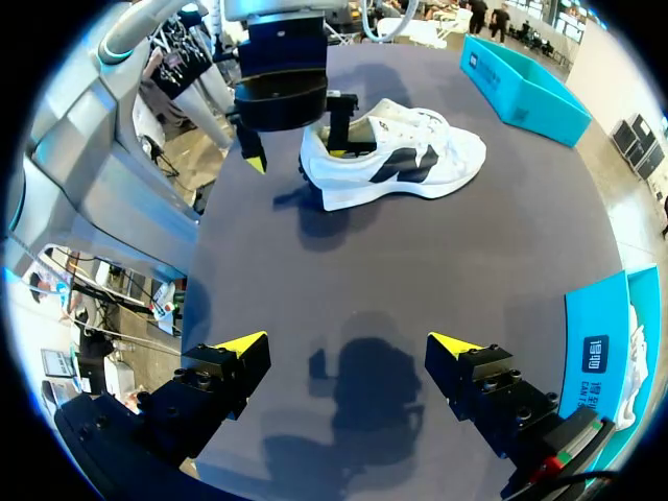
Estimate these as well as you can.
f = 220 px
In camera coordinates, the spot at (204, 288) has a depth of 11.7 inches.
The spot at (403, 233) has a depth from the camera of 11.5 inches.
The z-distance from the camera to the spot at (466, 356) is 2.9 inches.
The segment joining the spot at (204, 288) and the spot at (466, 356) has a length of 14.2 inches.
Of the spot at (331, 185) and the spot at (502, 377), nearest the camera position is the spot at (502, 377).
